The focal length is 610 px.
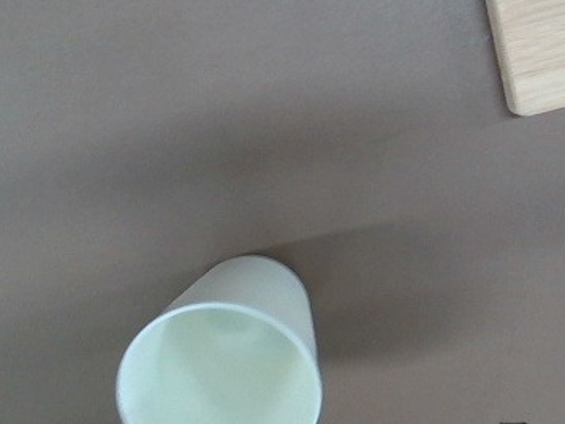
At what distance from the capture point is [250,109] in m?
0.282

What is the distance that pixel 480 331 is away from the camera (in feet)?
0.979

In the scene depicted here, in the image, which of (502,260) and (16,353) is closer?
(502,260)

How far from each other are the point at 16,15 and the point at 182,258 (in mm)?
130

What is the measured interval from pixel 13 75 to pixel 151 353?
14.1 cm

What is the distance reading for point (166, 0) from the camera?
273 millimetres

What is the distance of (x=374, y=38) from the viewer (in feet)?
0.878

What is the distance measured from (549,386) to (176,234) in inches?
8.04

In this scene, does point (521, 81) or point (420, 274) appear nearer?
point (521, 81)

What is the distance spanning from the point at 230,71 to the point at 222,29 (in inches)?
0.73

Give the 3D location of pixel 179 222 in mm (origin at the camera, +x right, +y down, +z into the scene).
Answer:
(-48, 5, 300)

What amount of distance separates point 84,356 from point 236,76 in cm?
16.2

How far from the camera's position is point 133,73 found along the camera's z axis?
0.283 metres

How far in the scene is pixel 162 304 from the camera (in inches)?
12.30

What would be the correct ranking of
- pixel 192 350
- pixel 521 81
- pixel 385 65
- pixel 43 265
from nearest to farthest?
1. pixel 521 81
2. pixel 385 65
3. pixel 192 350
4. pixel 43 265

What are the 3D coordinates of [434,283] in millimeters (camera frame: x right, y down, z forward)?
(75, 35, 294)

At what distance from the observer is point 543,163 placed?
273 millimetres

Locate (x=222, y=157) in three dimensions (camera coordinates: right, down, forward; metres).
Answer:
(-0.027, -0.025, 0.289)

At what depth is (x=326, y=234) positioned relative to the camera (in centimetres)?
29.4

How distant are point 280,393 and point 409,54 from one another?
0.160 meters

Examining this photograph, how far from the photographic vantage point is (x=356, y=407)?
317mm

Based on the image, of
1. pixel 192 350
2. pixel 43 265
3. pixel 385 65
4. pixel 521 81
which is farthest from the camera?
pixel 43 265

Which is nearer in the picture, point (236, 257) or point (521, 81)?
point (521, 81)
